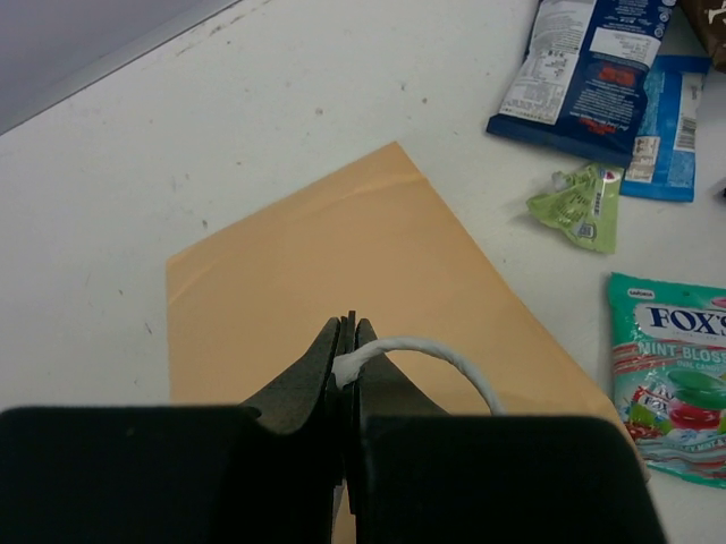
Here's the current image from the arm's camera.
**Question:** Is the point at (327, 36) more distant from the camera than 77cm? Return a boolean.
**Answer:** false

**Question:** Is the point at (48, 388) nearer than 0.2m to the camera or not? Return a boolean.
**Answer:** false

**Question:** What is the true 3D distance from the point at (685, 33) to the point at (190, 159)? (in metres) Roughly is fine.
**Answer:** 0.51m

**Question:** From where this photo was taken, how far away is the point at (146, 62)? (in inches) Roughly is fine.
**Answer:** 19in

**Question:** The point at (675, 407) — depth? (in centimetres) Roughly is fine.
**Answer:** 37cm

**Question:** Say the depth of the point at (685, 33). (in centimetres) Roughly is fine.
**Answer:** 43cm

